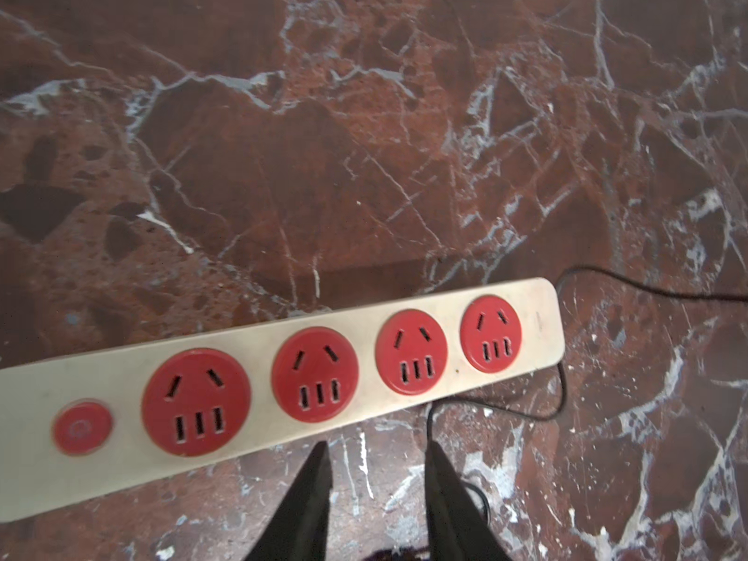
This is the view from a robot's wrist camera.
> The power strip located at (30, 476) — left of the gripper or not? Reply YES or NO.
YES
